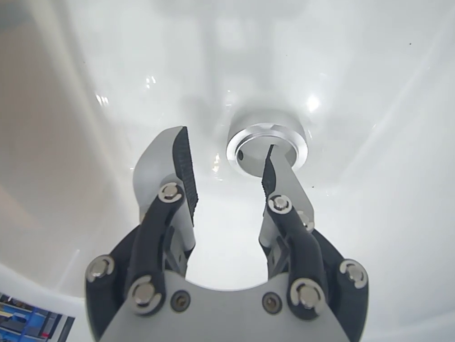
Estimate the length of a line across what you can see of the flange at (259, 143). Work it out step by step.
Real span ≈ 4.7 cm
Edge pixels: (226, 150), (304, 134)
Span in the image = √((304 − 226)² + (150 − 134)²) = 80 px
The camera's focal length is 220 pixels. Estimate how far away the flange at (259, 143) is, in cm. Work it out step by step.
Distance = focal length × real span / span in the image = 220 × 4.7 / 80 = 12.9 cm
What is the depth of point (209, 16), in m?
0.095
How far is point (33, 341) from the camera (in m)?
3.708
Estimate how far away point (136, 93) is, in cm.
12.7
